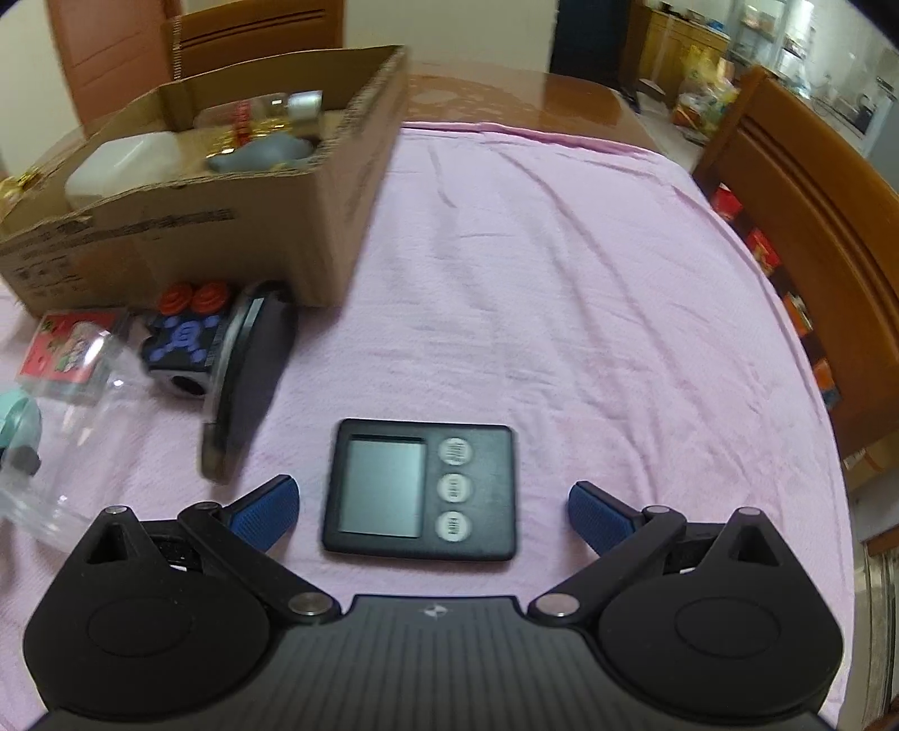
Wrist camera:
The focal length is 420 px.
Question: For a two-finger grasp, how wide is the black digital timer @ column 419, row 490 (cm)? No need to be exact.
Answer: about 7 cm

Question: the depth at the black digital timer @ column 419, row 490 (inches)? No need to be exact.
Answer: about 6 in

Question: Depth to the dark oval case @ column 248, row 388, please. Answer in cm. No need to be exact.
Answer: about 15 cm

